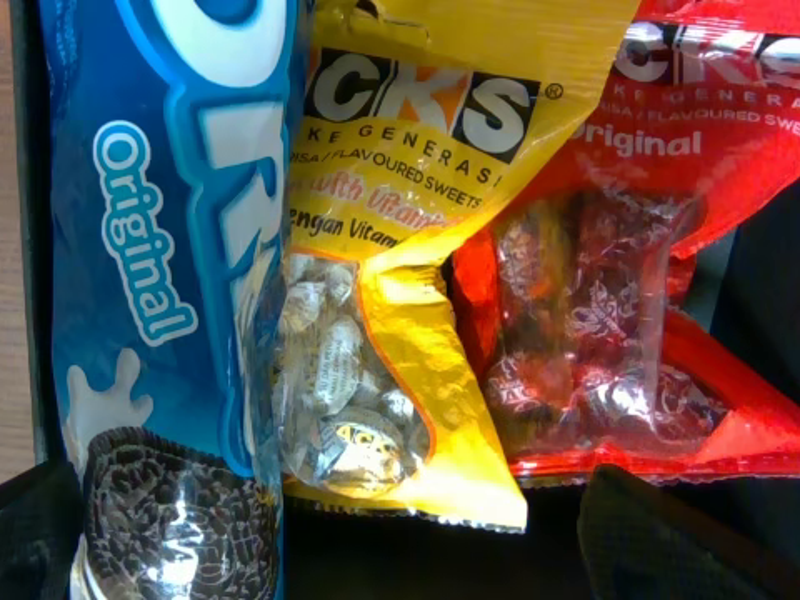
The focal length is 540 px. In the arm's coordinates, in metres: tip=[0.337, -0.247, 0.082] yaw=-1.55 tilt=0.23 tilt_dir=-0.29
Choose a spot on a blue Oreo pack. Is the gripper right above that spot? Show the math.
Blue Oreo pack: at (177, 72)
Going straight down, the gripper lands at: (311, 393)
Offset right in the picture ~ -0.021 m
Offset up in the picture ~ 0.068 m
Picture right, in the arm's axes = (cos(yaw), sin(yaw)) = (cos(-1.55), sin(-1.55)) = (0.021, -1.000)
Picture up, in the arm's axes = (-sin(yaw), cos(yaw)) = (1.000, 0.021)
Move = offset right * picture right + offset up * picture up = -0.021 * (0.021, -1.000) + 0.068 * (1.000, 0.021) = (0.068, 0.022) m
New position = tip + move = (0.337, -0.247) + (0.068, 0.022) = (0.405, -0.225) m
Distance to move = sqrt(0.068**2 + 0.022**2) = 0.071 m
Lined up (within 0.02 m)? 0.071 >= 0.02, so no
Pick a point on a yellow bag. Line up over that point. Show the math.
Yellow bag: at (454, 84)
Going straight down, the gripper lands at: (311, 393)
Offset right in the picture ~ 0.031 m
Offset up in the picture ~ 0.073 m
Picture right, in the arm's axes = (cos(yaw), sin(yaw)) = (cos(-1.55), sin(-1.55)) = (0.021, -1.000)
Picture up, in the arm's axes = (-sin(yaw), cos(yaw)) = (1.000, 0.021)
Move = offset right * picture right + offset up * picture up = 0.031 * (0.021, -1.000) + 0.073 * (1.000, 0.021) = (0.074, -0.029) m
New position = tip + move = (0.337, -0.247) + (0.074, -0.029) = (0.411, -0.276) m
Distance to move = sqrt(0.074**2 + (-0.029)**2) = 0.079 m
Lined up to begin with (within 0.02 m)? 0.079 >= 0.02, so no
